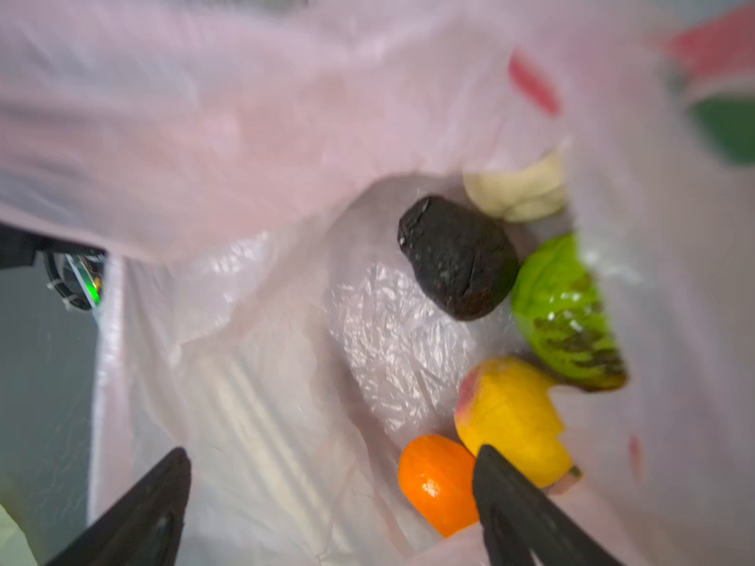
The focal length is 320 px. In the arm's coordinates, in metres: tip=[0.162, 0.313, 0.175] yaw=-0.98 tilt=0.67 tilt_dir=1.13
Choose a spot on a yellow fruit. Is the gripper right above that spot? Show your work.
Yellow fruit: pixel (505, 415)
Where the gripper would land: (411, 375)
Error right in the image ≈ 0.055 m
Error up in the image ≈ -0.007 m
Image right, in the arm's axes = (cos(yaw), sin(yaw)) = (cos(-0.98), sin(-0.98)) = (0.557, -0.830)
Image up, in the arm's axes = (-sin(yaw), cos(yaw)) = (0.830, 0.557)
Move = error right * image right + error up * image up = 0.055 * (0.557, -0.830) + (-0.007) * (0.830, 0.557) = (0.025, -0.050) m
Goal = tip + move = (0.162, 0.313) + (0.025, -0.050) = (0.187, 0.263) m
Length of the move = sqrt(0.025^2 + (-0.050)^2) = 0.056 m
Lined up (within 0.02 m)? 0.056 >= 0.02, so no
